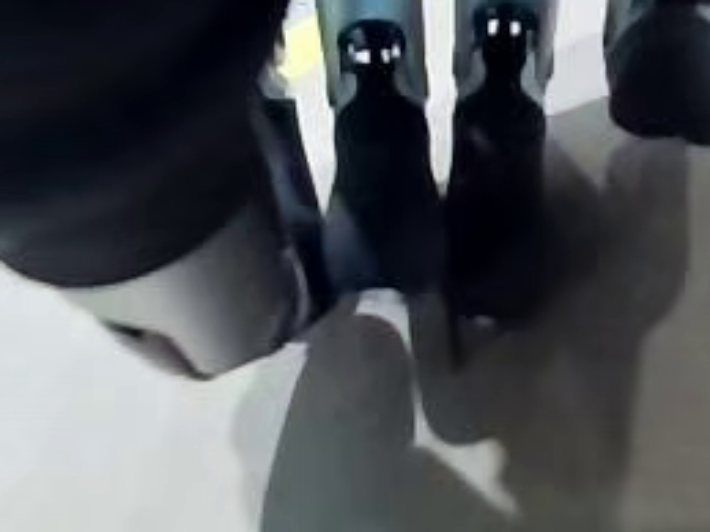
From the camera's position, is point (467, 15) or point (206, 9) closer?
point (206, 9)

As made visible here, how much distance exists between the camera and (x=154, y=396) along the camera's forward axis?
0.547 feet

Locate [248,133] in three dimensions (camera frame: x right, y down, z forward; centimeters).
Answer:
(-1.2, -1.5, 9.3)

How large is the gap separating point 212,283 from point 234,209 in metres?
0.011

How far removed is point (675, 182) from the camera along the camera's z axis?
0.140 meters

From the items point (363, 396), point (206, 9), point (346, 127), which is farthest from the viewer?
point (363, 396)

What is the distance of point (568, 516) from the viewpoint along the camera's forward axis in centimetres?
10.8

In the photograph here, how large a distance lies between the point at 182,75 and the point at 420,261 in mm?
40

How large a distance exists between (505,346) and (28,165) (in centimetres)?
7.8

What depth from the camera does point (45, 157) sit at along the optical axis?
79 mm

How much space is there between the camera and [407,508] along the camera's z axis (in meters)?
0.120

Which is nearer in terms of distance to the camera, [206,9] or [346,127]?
[206,9]

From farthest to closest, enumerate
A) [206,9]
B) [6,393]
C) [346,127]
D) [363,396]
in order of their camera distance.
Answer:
[6,393] > [363,396] > [346,127] > [206,9]

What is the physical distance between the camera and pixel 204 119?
85 mm

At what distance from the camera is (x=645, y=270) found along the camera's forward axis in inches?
5.14

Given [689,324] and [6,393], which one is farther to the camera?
[6,393]

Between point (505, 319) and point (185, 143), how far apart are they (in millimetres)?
61

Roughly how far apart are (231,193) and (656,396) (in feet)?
0.203

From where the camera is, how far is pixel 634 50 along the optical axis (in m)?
0.111

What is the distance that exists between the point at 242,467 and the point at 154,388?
0.037 meters

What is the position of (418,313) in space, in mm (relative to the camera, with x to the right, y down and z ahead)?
(11, 8, 145)

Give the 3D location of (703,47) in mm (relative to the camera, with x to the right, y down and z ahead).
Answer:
(45, -28, 108)

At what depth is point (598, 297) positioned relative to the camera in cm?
13.0
